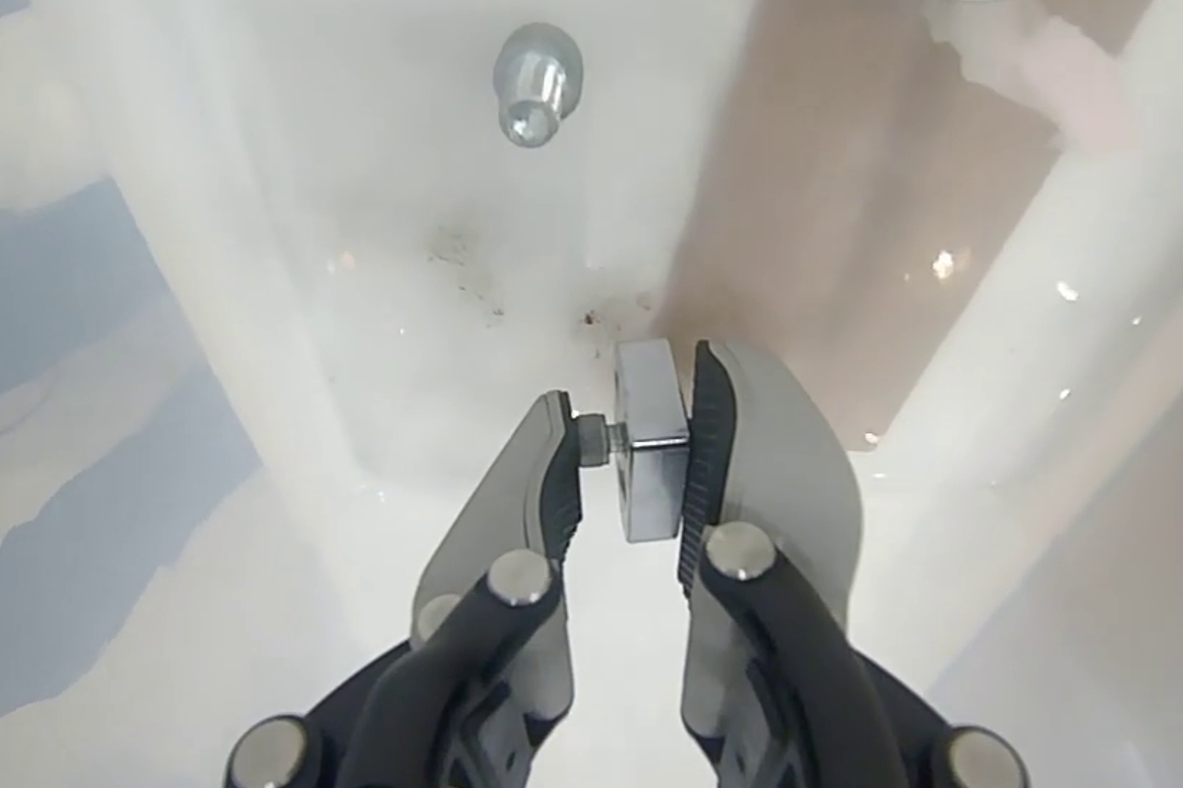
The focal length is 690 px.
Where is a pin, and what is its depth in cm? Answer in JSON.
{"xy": [534, 79], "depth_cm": 9.8}
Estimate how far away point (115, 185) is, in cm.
10.4
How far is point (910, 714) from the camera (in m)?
0.08
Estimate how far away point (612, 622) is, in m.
0.23
